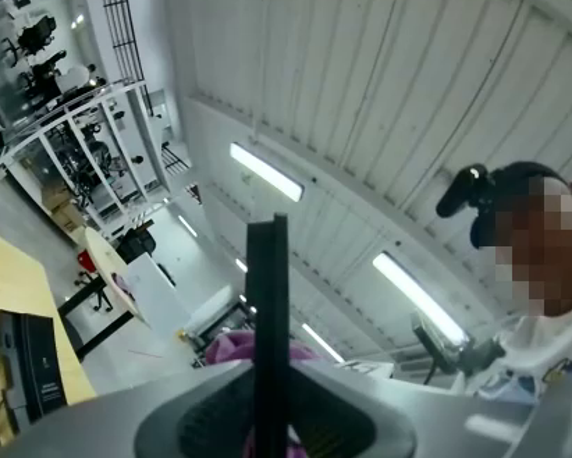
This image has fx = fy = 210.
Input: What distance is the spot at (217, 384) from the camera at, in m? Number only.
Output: 0.066
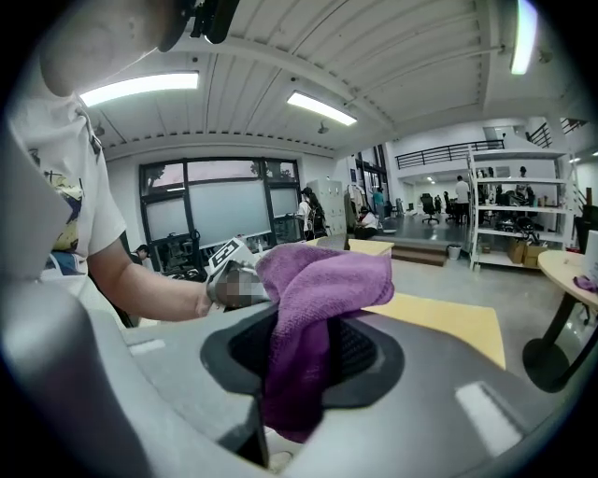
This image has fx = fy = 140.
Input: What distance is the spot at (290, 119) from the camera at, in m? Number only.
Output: 2.085
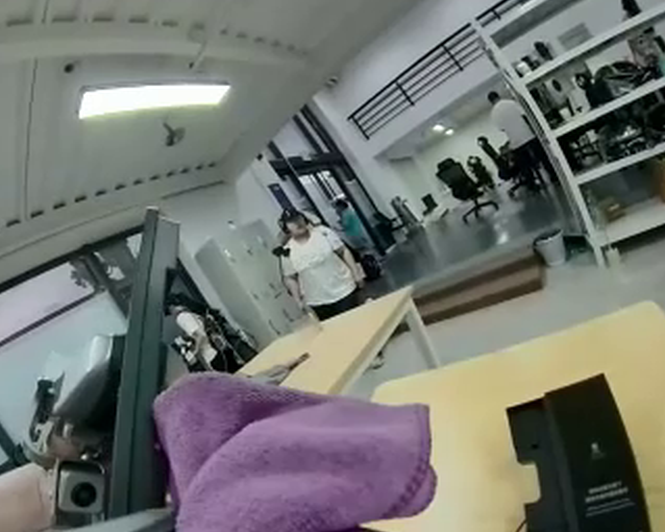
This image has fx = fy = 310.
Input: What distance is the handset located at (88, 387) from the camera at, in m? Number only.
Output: 0.119
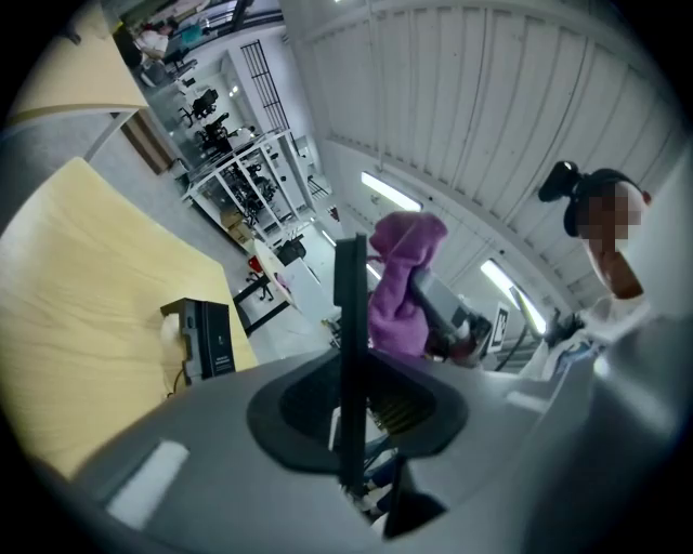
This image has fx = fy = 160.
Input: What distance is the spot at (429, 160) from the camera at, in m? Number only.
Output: 1.658
